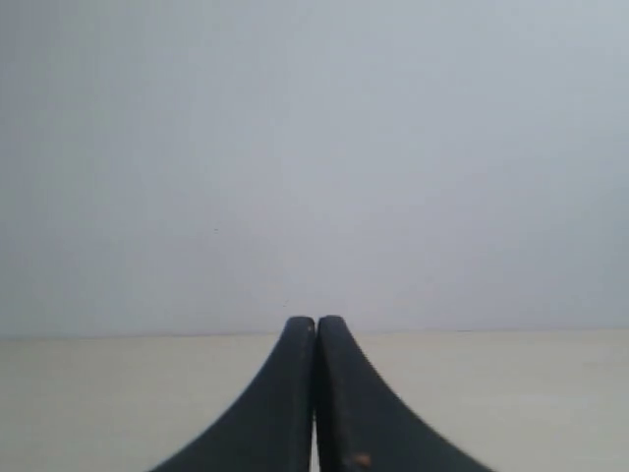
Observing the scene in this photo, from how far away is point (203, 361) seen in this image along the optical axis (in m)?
0.647

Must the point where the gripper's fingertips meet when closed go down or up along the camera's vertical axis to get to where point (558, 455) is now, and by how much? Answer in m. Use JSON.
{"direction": "down", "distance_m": 0.184}

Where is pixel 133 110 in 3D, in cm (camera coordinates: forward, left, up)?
(63.2, 23.4, 13.8)

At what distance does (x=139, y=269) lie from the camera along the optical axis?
0.703 m

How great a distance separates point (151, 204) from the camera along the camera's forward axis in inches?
26.33

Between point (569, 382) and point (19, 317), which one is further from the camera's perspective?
point (19, 317)

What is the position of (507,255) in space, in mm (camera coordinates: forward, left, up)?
(649, -259, -51)

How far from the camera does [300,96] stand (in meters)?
0.608

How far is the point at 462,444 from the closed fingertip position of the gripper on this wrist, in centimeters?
41.5

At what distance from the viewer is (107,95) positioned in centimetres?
62.9

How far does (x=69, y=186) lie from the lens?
67.1 cm

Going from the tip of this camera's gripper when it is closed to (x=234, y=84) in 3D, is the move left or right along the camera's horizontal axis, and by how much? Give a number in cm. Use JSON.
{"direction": "left", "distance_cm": 9.9}

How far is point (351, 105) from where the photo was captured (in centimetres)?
60.6

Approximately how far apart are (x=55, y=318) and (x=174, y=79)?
40.9 centimetres

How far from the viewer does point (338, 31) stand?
0.584 meters

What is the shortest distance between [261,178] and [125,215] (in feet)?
0.665

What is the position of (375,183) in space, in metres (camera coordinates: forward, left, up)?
(0.632, -0.082, 0.044)

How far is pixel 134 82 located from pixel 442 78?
0.386m

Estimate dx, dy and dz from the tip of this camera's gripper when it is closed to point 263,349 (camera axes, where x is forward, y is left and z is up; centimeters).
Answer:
(54.8, 6.7, -15.1)

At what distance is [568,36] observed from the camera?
1.857 ft

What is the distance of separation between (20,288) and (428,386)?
59.9 centimetres

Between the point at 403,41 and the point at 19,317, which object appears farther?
the point at 19,317

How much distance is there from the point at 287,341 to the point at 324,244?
0.564 meters

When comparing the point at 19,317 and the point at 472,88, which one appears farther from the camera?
the point at 19,317

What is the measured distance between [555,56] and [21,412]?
29.30 inches
